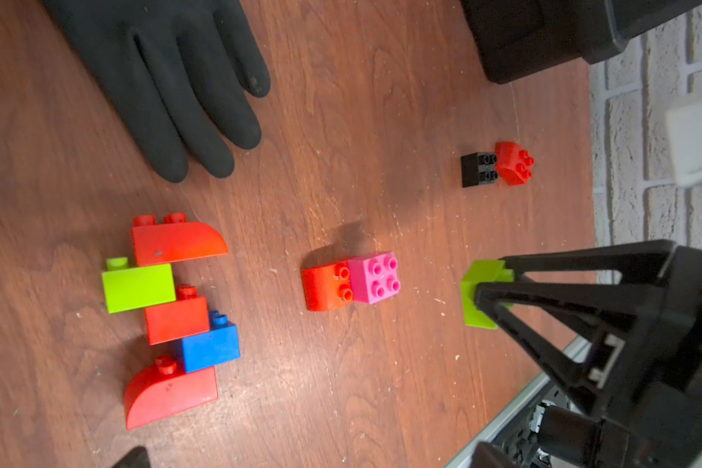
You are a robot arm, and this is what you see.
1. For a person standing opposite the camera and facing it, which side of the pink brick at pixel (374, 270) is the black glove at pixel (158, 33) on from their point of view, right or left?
Right.
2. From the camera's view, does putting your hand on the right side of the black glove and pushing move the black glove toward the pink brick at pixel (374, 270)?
No.
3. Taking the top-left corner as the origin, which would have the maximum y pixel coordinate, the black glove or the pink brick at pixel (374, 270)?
The pink brick.
